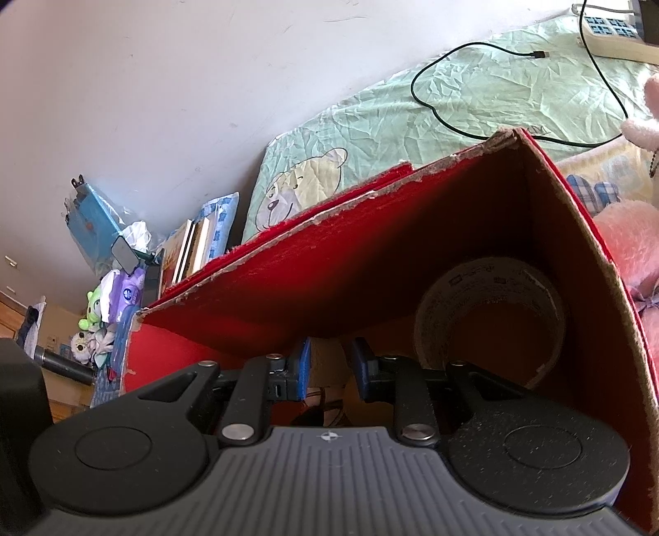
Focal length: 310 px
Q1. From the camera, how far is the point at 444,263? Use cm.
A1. 17.2

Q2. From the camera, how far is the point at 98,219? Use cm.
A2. 61.4

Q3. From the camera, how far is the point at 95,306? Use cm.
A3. 69.9

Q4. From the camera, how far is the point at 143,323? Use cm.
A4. 22.2

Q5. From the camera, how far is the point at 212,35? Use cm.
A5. 36.5

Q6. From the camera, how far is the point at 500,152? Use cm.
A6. 10.6

